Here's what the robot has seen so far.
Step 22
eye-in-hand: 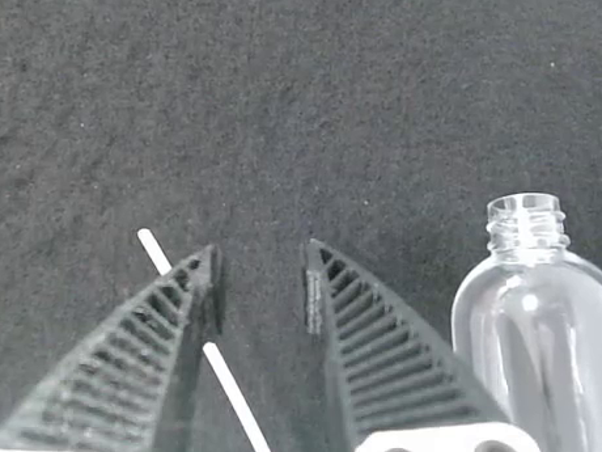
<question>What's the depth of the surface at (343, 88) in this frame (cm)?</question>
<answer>19.0</answer>
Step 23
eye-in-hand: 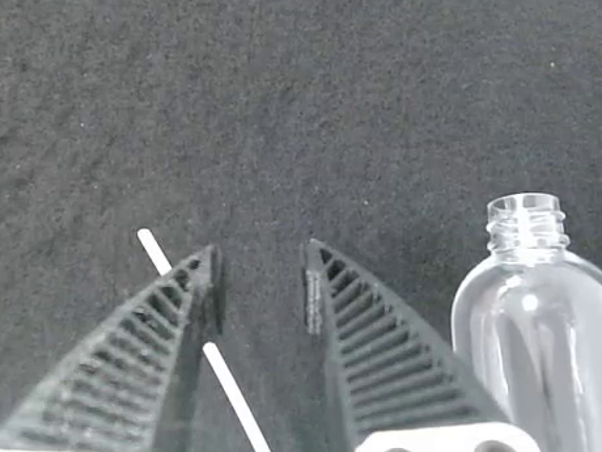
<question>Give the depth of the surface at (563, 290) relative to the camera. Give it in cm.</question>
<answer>13.3</answer>
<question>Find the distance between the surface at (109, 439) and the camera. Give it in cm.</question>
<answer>8.1</answer>
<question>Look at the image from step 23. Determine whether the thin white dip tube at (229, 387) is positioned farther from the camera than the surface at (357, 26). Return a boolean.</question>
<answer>false</answer>
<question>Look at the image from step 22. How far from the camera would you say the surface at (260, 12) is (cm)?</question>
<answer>19.5</answer>
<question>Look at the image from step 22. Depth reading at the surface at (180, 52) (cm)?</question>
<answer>18.9</answer>
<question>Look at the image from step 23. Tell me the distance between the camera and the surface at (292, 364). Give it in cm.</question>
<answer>16.8</answer>
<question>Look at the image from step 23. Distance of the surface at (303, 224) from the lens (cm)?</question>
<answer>17.8</answer>
